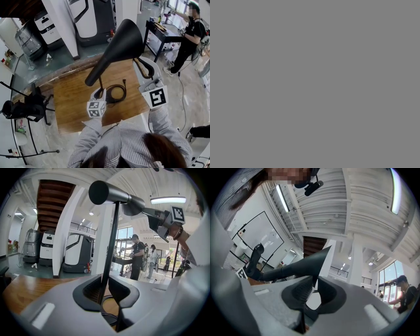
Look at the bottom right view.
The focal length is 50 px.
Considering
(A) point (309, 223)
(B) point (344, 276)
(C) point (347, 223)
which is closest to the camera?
(C) point (347, 223)

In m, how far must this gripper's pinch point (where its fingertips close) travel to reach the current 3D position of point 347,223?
1.584

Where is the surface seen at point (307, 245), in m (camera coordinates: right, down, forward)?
(-0.385, -0.344, 2.606)

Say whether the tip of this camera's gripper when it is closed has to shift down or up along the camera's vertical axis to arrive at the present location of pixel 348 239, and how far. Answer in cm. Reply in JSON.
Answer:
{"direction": "up", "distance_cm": 44.3}

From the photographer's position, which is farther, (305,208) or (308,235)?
(308,235)

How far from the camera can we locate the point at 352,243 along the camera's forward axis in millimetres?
1384

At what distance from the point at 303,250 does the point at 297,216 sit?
1.773 metres

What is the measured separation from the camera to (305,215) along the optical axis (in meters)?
1.697

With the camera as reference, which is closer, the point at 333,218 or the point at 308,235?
the point at 333,218

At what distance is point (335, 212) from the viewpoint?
115.5cm

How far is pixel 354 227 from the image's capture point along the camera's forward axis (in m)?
1.206

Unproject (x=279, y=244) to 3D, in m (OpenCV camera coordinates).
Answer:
(-1.258, -0.241, 1.537)

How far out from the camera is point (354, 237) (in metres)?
1.244

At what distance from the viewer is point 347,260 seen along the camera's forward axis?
5746 millimetres

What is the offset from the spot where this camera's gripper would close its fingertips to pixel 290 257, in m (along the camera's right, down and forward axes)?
(-2.074, 0.428, 3.825)

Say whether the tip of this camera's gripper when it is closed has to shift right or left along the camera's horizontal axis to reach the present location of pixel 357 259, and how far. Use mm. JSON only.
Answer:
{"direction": "right", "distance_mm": 863}

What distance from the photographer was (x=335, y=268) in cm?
636.2

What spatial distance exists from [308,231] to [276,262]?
114.49 inches

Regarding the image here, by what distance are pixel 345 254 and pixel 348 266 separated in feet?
5.265

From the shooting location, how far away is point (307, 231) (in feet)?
6.626

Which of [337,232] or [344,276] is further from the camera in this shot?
[344,276]

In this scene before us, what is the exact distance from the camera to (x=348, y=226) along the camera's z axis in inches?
45.39

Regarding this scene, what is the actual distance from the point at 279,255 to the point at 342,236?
366.5 centimetres

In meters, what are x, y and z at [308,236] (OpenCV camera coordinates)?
(-0.362, -0.787, 2.525)

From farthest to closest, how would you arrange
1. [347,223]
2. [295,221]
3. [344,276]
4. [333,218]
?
[344,276], [295,221], [333,218], [347,223]

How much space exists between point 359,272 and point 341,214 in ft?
4.949

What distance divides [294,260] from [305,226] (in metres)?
2.818
